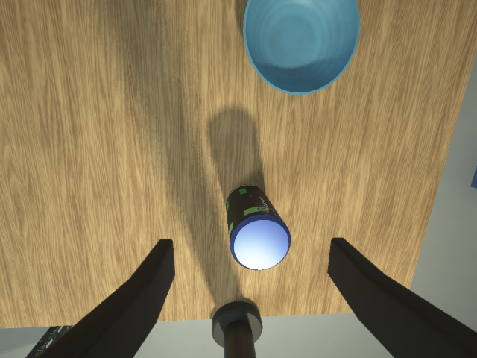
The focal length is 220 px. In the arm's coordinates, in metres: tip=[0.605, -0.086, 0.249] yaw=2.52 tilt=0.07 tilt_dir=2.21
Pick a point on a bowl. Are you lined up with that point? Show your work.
Bowl: pixel (300, 42)
Where the gripper would land: (228, 165)
Gap right in the image ≈ 0.097 m
Gap up in the image ≈ 0.167 m
Image right, in the arm's axes = (cos(yaw), sin(yaw)) = (cos(2.52), sin(2.52)) = (-0.813, 0.582)
Image up, in the arm's axes = (-sin(yaw), cos(yaw)) = (-0.582, -0.813)
Move = gap right · image right + gap up · image up = 0.097 · (-0.813, 0.582) + 0.167 · (-0.582, -0.813) = (-0.176, -0.079) m
Target = tip + move = (0.605, -0.086) + (-0.176, -0.079) = (0.429, -0.165) m
Length of the move = √((-0.176)² + (-0.079)²) = 0.193 m
Lined up (within 0.02 m)? 0.193 ≥ 0.02, so no
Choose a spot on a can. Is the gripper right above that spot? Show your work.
Can: pixel (256, 229)
Where the gripper would land: (228, 165)
Gap right in the image ≈ 0.021 m
Gap up in the image ≈ -0.044 m
Image right, in the arm's axes = (cos(yaw), sin(yaw)) = (cos(2.52), sin(2.52)) = (-0.813, 0.582)
Image up, in the arm's axes = (-sin(yaw), cos(yaw)) = (-0.582, -0.813)
Move = gap right · image right + gap up · image up = 0.021 · (-0.813, 0.582) + (-0.044) · (-0.582, -0.813) = (0.009, 0.048) m
Target = tip + move = (0.605, -0.086) + (0.009, 0.048) = (0.614, -0.038) m
Length of the move = √(0.009² + 0.048²) = 0.049 m
Lined up (within 0.02 m)? 0.049 ≥ 0.02, so no
